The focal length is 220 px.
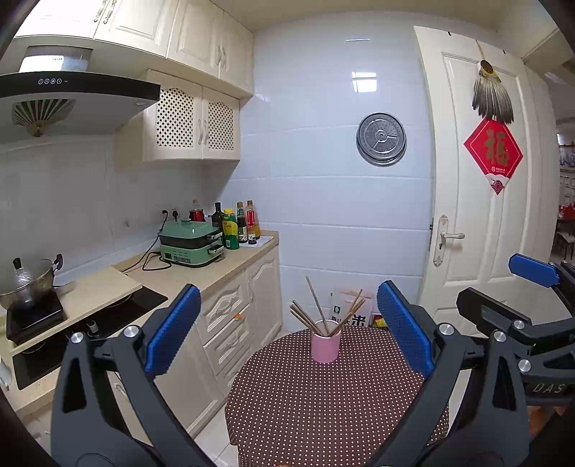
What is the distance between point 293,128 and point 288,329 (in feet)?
4.800

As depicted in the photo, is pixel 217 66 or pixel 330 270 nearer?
pixel 217 66

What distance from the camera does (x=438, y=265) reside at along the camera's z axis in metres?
0.902

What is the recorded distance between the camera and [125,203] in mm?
959

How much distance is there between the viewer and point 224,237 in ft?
4.145

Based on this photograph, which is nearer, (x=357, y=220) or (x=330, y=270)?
(x=357, y=220)

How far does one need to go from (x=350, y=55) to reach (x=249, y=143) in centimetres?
87.9

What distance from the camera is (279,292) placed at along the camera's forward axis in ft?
5.030

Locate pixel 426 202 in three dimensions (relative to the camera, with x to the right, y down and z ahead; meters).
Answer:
(0.772, -0.108, 1.076)

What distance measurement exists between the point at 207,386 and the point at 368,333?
30.61 inches

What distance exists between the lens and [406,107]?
99.0 cm

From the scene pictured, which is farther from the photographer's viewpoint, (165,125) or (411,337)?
(165,125)

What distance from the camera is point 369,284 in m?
1.299

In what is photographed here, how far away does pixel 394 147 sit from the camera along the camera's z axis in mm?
1071

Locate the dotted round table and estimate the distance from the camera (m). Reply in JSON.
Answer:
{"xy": [323, 406], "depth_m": 0.385}

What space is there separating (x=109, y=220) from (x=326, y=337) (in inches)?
44.27

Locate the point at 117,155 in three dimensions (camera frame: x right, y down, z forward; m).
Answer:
(-0.866, -0.337, 0.838)

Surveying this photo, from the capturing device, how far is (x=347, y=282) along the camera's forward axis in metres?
1.350
